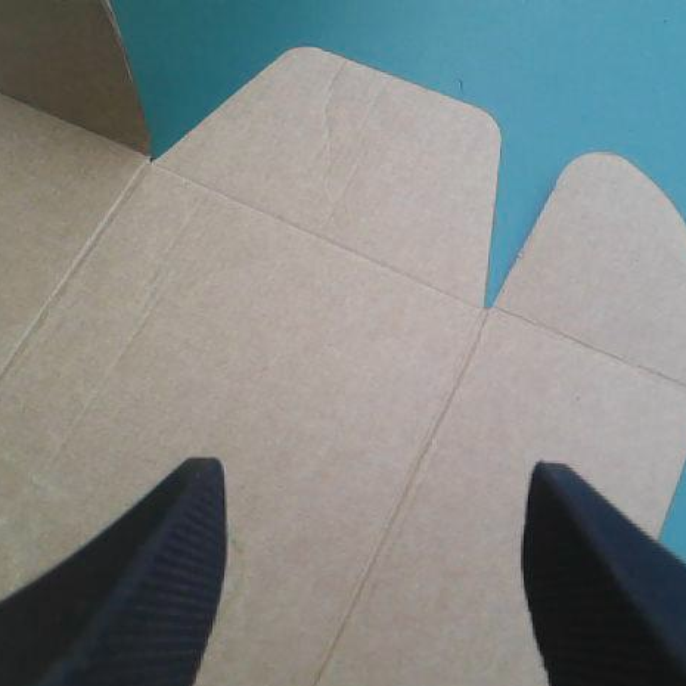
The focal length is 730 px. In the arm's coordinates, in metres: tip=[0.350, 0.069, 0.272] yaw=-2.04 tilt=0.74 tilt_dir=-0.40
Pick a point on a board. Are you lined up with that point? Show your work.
Board: at (341, 415)
Where the gripper would land if it went straight down: (395, 569)
Offset right in the picture ≈ -0.023 m
Offset up in the picture ≈ 0.062 m
Picture right, in the arm's axes = (cos(yaw), sin(yaw)) = (cos(-2.04), sin(-2.04)) = (-0.452, -0.892)
Picture up, in the arm's axes = (-sin(yaw), cos(yaw)) = (0.892, -0.452)
Move = offset right × picture right + offset up × picture up = -0.023 × (-0.452, -0.892) + 0.062 × (0.892, -0.452) = (0.066, -0.008) m
New position = tip + move = (0.350, 0.069) + (0.066, -0.008) = (0.416, 0.061) m
Distance to move = √(0.066² + (-0.008)²) = 0.066 m
Lined up (within 0.02 m)? 0.066 ≥ 0.02, so no
